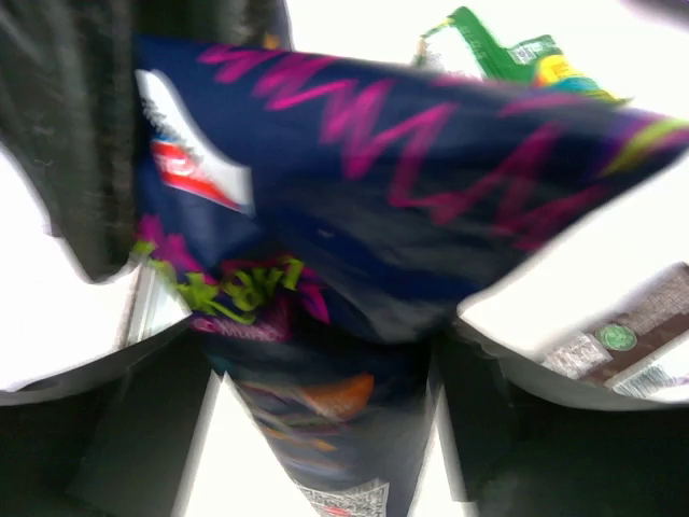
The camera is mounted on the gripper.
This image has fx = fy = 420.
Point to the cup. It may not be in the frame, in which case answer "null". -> null
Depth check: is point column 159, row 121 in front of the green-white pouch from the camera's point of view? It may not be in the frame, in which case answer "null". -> Yes.
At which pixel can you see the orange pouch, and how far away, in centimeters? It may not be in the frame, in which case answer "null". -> null
